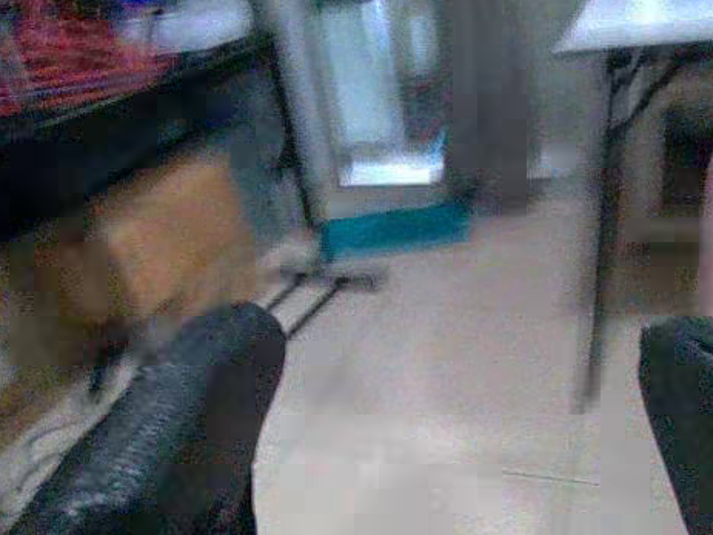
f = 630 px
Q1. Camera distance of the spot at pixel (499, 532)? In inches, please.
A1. 38.7 in

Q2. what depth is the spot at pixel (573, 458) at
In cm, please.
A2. 107.7 cm

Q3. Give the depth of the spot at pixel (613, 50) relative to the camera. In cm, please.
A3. 89.0 cm

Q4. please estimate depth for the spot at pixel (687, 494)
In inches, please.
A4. 3.3 in

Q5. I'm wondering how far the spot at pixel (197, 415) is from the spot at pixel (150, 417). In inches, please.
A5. 0.2 in

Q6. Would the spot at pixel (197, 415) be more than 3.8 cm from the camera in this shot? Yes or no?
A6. yes

